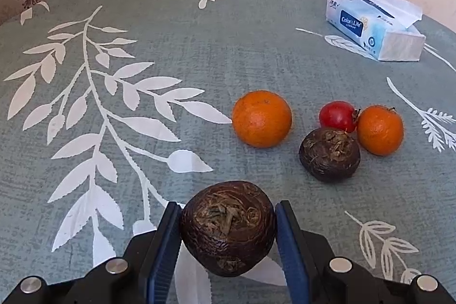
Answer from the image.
If a plate must go to the left of both the small brown kiwi-like fruit near x=328, y=151 and the dark brown wrinkled fruit near x=227, y=223 in the image, which one must it go beside, the small brown kiwi-like fruit near x=328, y=151 or the dark brown wrinkled fruit near x=227, y=223? The dark brown wrinkled fruit.
Two claims: the dark brown wrinkled fruit near x=227, y=223 is to the left of the tissue pack, or the dark brown wrinkled fruit near x=227, y=223 is to the right of the tissue pack, from the camera's view. Which direction appears in the true claim: right or left? Left.
When handing tools across in bottom-to-top image order, which of the oval orange fruit near x=261, y=119 or the tissue pack passes over last? The tissue pack.
Left or right: which direction should I push the tissue pack to widen its gap from the photo's centre line? Right.
If the screen darkens row by row starting at the bottom, which of the dark brown wrinkled fruit near x=227, y=223 or the oval orange fruit near x=261, y=119 goes dark first? The dark brown wrinkled fruit.
At a constant speed, which of the oval orange fruit near x=261, y=119 or the tissue pack would the camera reach sooner if heading straight for it? The oval orange fruit.
